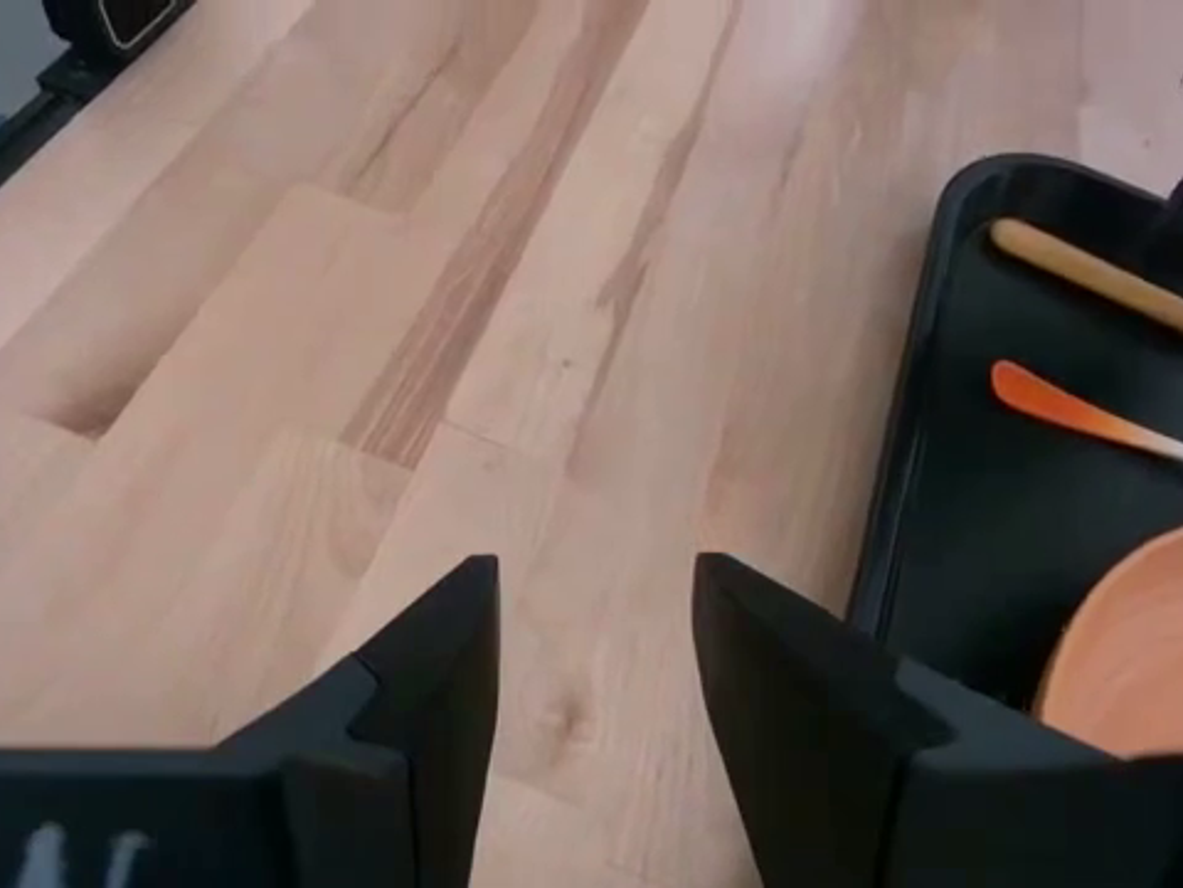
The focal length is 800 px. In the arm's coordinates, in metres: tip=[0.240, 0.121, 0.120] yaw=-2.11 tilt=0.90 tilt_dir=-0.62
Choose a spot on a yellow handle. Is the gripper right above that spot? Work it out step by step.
Yellow handle: pixel (1019, 238)
Going straight down, the gripper lands at: (510, 756)
Offset right in the image ≈ 0.220 m
Offset up in the image ≈ 0.218 m
Image right, in the arm's axes = (cos(yaw), sin(yaw)) = (cos(-2.11), sin(-2.11)) = (-0.513, -0.858)
Image up, in the arm's axes = (-sin(yaw), cos(yaw)) = (0.858, -0.513)
Move = offset right * image right + offset up * image up = 0.220 * (-0.513, -0.858) + 0.218 * (0.858, -0.513) = (0.074, -0.301) m
Target = tip + move = (0.240, 0.121) + (0.074, -0.301) = (0.314, -0.180) m
Length of the move = sqrt(0.074^2 + (-0.301)^2) = 0.310 m
Lined up (within 0.02 m)? 0.310 >= 0.02, so no
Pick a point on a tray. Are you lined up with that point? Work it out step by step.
Tray: pixel (1019, 504)
Going straight down, the gripper lands at: (510, 756)
Offset right in the image ≈ 0.183 m
Offset up in the image ≈ 0.091 m
Image right, in the arm's axes = (cos(yaw), sin(yaw)) = (cos(-2.11), sin(-2.11)) = (-0.513, -0.858)
Image up, in the arm's axes = (-sin(yaw), cos(yaw)) = (0.858, -0.513)
Move = offset right * image right + offset up * image up = 0.183 * (-0.513, -0.858) + 0.091 * (0.858, -0.513) = (-0.016, -0.204) m
Target = tip + move = (0.240, 0.121) + (-0.016, -0.204) = (0.224, -0.083) m
Length of the move = sqrt((-0.016)^2 + (-0.204)^2) = 0.205 m
Lined up (within 0.02 m)? 0.205 >= 0.02, so no
